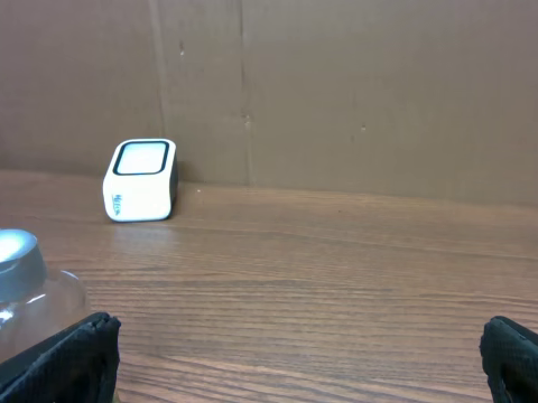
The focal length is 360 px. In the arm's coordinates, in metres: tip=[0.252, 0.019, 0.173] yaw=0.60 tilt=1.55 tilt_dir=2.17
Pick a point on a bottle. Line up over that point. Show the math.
Bottle: pixel (28, 298)
Where the gripper would land: below the picture
Offset right in the picture ≈ -0.138 m
Offset up in the picture ≈ 0.068 m
Picture right, in the arm's axes = (cos(yaw), sin(yaw)) = (cos(0.60), sin(0.60)) = (0.825, 0.565)
Picture up, in the arm's axes = (-sin(yaw), cos(yaw)) = (-0.565, 0.825)
Move = offset right * picture right + offset up * picture up = -0.138 * (0.825, 0.565) + 0.068 * (-0.565, 0.825) = (-0.152, -0.022) m
Target = tip + move = (0.252, 0.019) + (-0.152, -0.022) = (0.100, -0.003) m
Length of the move = sqrt((-0.152)^2 + (-0.022)^2) = 0.154 m
Already lined up (within 0.02 m)? 0.154 >= 0.02, so no
